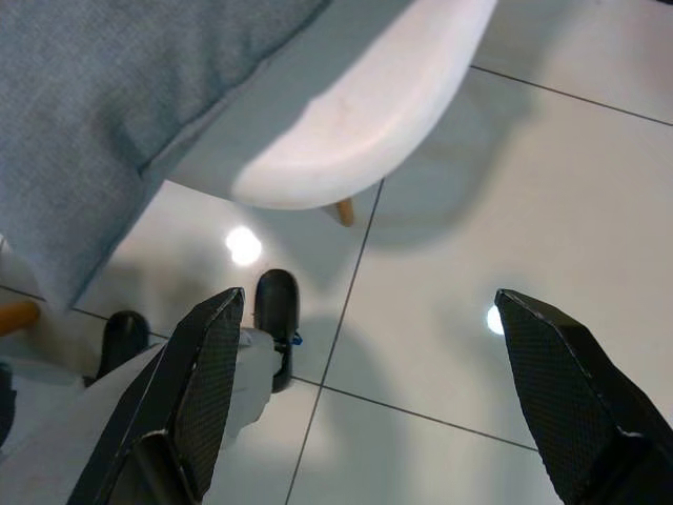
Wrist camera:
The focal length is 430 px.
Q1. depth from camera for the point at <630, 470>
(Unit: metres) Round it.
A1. The point at <630, 470> sits about 0.07 metres away.

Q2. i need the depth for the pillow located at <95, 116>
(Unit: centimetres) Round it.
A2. Close to 19 centimetres.

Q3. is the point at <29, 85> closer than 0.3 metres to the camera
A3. yes

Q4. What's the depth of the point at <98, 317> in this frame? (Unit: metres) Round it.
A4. Its depth is about 0.69 metres.

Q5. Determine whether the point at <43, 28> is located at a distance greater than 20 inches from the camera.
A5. no

